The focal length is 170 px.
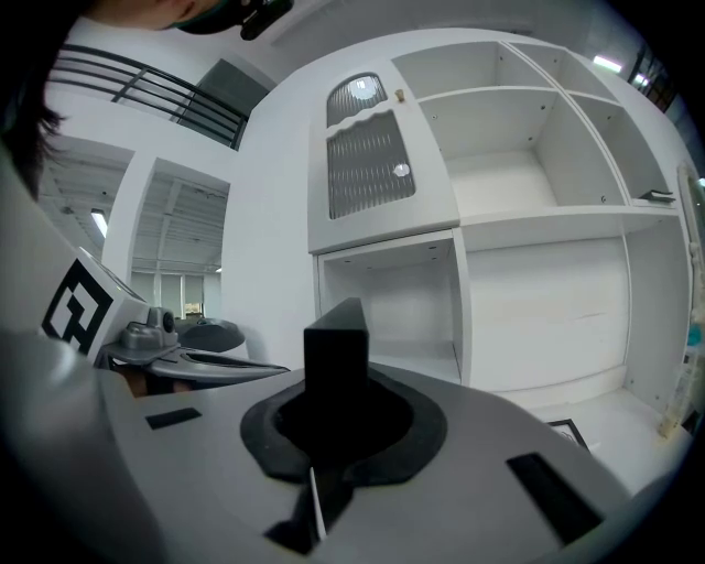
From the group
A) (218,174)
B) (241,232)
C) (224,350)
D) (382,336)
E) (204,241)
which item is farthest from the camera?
(204,241)

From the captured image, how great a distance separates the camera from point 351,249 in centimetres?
32.1

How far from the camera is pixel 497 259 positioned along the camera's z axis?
36.9 cm

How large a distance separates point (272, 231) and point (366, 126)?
0.74 m

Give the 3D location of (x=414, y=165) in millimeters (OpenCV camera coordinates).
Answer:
(109, -200, 248)

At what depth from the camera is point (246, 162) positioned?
121.2 centimetres

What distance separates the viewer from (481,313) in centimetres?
38.5

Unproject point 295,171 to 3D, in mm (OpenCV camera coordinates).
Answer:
(-309, -594, 791)

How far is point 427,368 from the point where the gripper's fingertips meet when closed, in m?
0.25

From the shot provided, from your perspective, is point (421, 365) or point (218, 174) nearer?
point (421, 365)

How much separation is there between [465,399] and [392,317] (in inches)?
18.37

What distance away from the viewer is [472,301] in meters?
0.40

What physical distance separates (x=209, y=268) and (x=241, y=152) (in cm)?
504.8

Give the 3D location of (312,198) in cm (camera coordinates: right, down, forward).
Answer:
(-9.3, -18.8, 35.9)

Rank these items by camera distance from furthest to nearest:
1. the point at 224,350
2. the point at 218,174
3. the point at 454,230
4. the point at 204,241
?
the point at 204,241 > the point at 218,174 > the point at 224,350 > the point at 454,230

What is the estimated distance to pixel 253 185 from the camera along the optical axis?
104.7 cm

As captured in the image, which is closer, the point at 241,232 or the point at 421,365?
the point at 421,365

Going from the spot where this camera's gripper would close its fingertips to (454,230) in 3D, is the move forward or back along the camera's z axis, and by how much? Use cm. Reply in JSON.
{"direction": "forward", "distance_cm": 12.6}

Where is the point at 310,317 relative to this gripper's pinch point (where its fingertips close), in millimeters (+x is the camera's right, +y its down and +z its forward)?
(-174, 111, 585)

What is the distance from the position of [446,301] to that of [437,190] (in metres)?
0.32

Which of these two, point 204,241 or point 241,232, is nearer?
point 241,232

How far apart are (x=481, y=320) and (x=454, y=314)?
0.13m

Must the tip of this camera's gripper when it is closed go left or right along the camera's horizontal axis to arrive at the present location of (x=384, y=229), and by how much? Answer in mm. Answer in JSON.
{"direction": "right", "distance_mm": 62}

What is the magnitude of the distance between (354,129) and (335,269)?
1.131 ft

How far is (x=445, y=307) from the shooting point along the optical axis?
1.417 feet

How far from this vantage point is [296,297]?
73.7cm

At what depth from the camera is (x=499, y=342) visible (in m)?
0.35
